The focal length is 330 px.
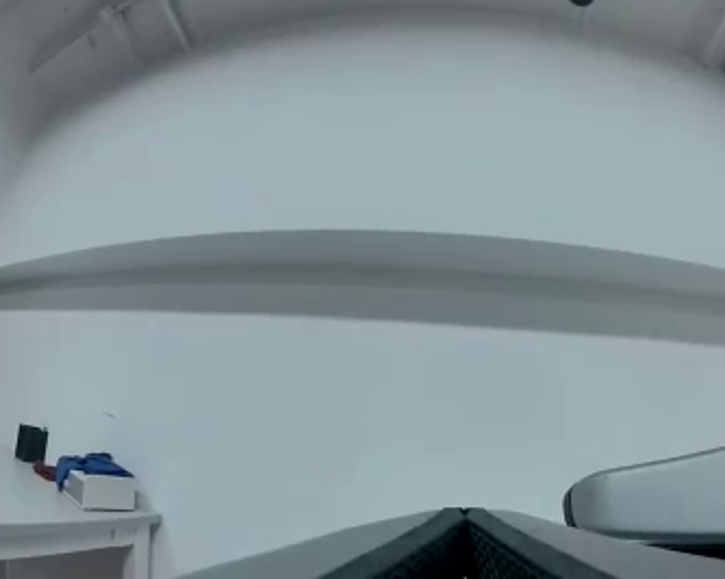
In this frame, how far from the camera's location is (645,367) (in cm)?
61.0

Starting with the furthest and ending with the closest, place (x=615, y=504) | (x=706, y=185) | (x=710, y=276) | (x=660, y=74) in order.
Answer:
(x=660, y=74) > (x=706, y=185) > (x=710, y=276) > (x=615, y=504)

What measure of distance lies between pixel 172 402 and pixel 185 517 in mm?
309

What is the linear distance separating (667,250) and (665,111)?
0.778 m

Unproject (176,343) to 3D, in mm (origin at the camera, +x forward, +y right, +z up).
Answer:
(972, -560, -143)

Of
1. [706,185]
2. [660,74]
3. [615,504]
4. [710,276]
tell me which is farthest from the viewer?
[660,74]

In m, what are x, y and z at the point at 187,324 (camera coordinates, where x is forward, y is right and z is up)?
(0.996, -0.531, -0.090)

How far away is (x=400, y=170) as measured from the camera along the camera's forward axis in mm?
872

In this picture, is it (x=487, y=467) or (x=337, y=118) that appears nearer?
(x=487, y=467)

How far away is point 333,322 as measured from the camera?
0.876m

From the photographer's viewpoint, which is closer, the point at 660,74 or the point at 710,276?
the point at 710,276

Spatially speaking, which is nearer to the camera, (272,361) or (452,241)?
(452,241)

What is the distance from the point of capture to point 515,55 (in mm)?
1150

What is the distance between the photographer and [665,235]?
0.611m

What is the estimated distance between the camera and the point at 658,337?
0.637 metres

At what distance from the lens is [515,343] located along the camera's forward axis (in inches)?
28.79

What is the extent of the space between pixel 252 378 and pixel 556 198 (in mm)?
903

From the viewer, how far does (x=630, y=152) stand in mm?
773

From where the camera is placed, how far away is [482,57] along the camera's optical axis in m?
1.160

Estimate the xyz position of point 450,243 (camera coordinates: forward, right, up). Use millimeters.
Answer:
(766, 203, 112)

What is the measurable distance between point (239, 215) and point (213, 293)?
26.1 cm

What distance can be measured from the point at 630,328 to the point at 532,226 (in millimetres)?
395

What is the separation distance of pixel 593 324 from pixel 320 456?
0.766 m
